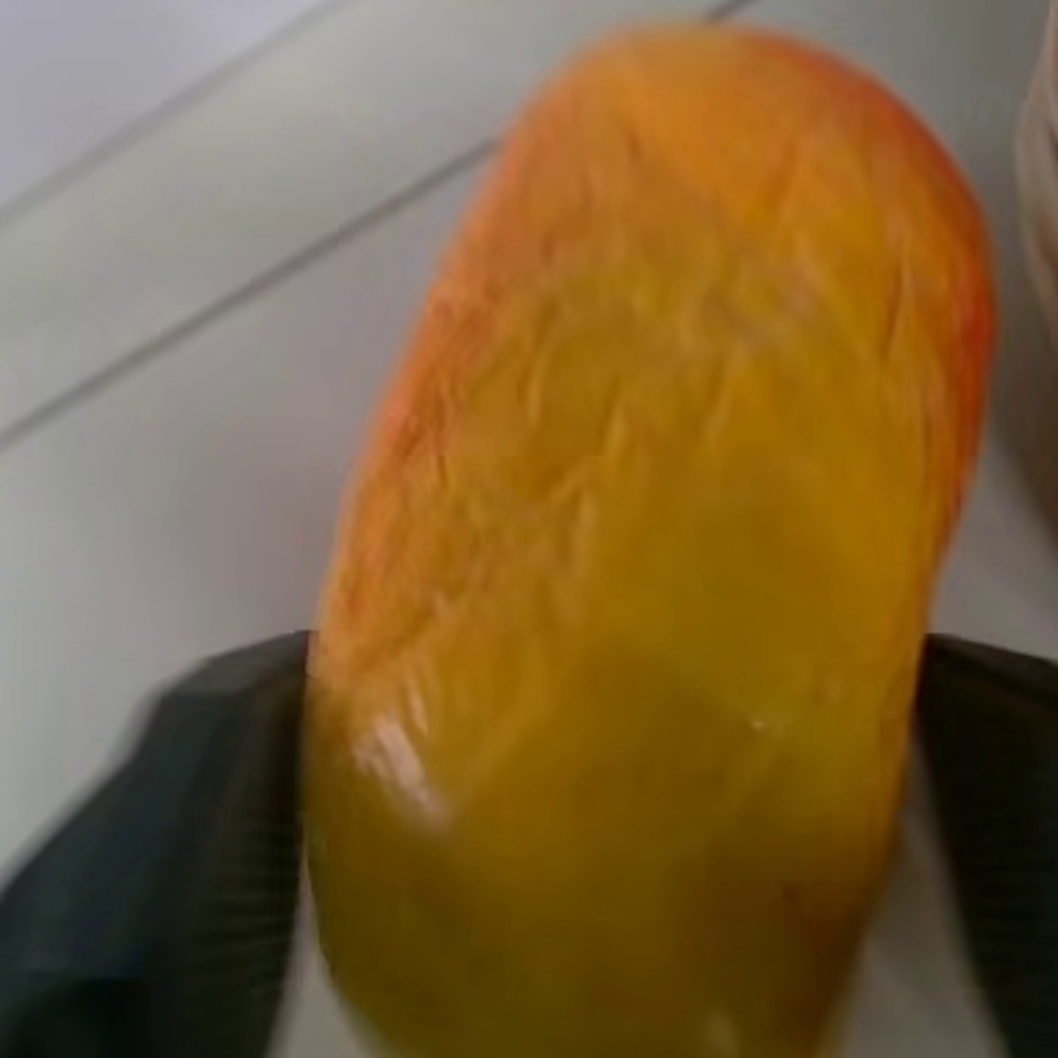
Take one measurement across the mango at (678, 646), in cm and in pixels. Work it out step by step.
Real span ~ 4.2 cm
Opposite edges: (330, 574), (915, 696)
Span in pixels = sqrt((915 - 330)**2 + (696 - 574)**2) = 598 px
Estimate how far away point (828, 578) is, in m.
0.071
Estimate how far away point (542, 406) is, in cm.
7.5
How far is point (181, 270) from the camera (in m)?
0.161
